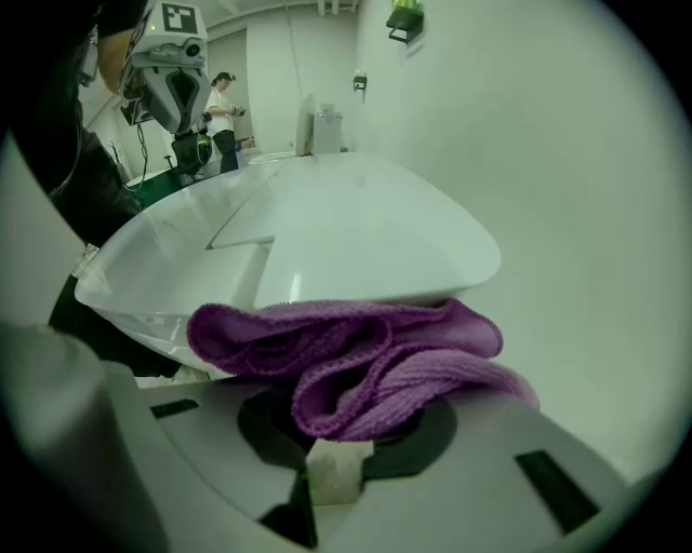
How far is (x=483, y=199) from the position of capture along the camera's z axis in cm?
27.3

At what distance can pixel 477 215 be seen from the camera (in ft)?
0.980

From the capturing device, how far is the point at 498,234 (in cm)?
24.7

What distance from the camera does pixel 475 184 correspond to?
289 mm
